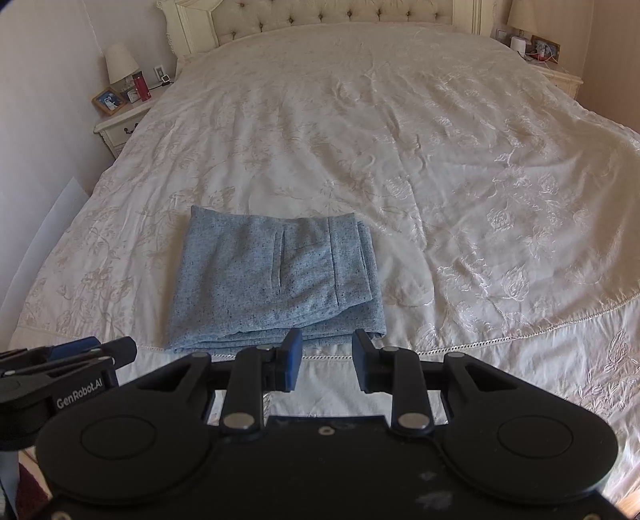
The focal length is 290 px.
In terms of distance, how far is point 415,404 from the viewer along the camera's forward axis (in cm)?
6.3

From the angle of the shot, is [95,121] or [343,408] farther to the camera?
[95,121]

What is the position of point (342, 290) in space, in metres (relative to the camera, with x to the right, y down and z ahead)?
(0.016, 0.033, 0.368)

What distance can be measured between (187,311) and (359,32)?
55.99 inches

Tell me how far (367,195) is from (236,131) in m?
0.454

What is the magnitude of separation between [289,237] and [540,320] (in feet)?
1.310

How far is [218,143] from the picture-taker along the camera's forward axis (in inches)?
28.24

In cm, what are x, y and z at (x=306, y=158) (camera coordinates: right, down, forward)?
(-4.9, -22.6, 61.4)

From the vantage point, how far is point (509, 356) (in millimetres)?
328

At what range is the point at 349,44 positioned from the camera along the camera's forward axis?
105.1cm

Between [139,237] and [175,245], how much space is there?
11.9 centimetres

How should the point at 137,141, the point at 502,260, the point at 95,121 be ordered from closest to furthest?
the point at 502,260 < the point at 137,141 < the point at 95,121

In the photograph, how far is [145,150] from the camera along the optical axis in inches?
30.92

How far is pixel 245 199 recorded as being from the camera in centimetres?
55.8

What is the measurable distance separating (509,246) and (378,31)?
1.267m

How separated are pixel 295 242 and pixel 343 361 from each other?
0.610 ft

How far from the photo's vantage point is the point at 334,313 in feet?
1.221

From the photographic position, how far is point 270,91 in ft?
2.887

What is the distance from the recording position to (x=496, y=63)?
88.1 centimetres

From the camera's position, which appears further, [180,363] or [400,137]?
[400,137]

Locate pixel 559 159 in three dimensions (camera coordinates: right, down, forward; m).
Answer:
(0.548, -0.249, 0.520)

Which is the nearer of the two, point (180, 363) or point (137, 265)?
point (180, 363)

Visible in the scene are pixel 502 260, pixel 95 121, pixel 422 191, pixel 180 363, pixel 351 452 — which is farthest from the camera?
pixel 95 121
